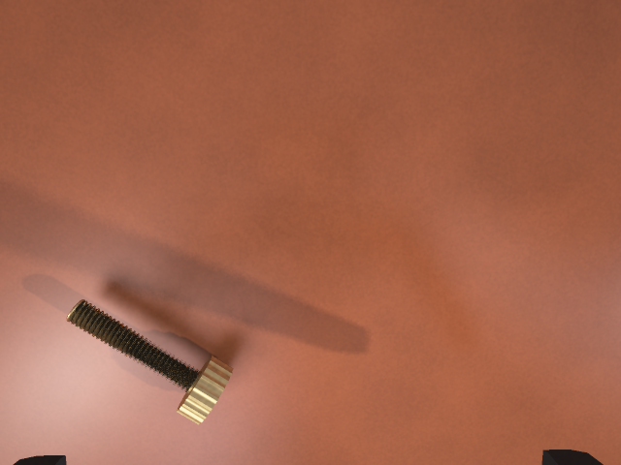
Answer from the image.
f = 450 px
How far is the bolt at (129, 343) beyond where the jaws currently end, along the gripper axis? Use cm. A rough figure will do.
2cm
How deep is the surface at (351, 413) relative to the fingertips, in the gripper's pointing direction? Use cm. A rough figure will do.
3cm
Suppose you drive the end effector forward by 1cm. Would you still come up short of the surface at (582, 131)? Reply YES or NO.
YES
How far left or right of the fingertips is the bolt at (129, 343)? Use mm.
40mm left
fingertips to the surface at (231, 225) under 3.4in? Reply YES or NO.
YES
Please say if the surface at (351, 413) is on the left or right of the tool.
right
